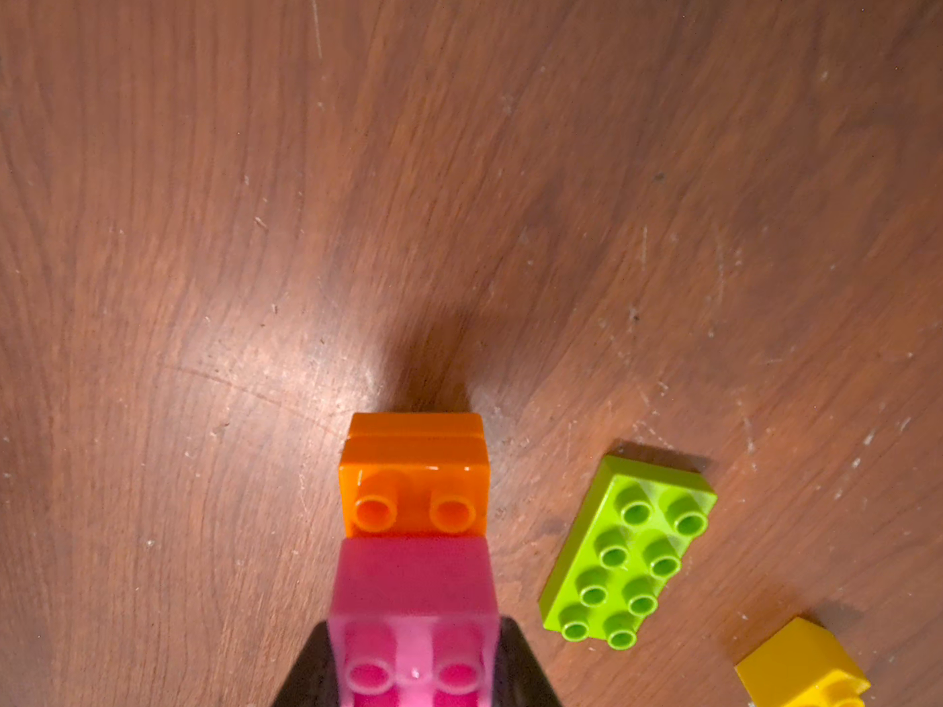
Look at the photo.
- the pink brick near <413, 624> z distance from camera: 8 cm
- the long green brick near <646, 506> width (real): 3 cm
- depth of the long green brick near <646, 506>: 13 cm
